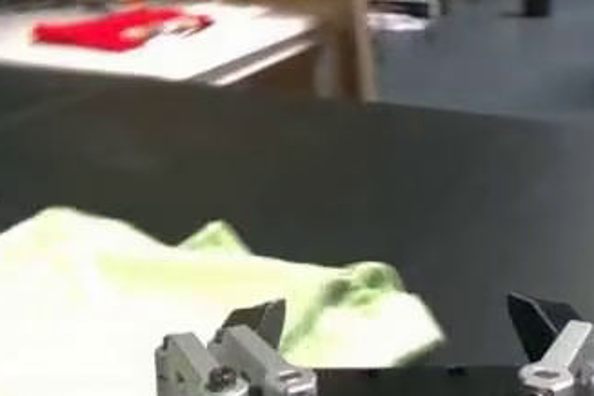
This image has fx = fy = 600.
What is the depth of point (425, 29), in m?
4.696
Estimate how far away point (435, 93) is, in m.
3.257
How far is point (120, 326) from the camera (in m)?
0.308
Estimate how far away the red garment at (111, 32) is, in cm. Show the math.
Real size ≈ 28.0 cm
Endpoints: (47, 43), (208, 17)
Size in the image = √((208 − 47)² + (43 − 17)²) = 163 px
Depth = focal length × real size ÷ size in the image = 600 × 28.0 ÷ 163 = 103.1 cm
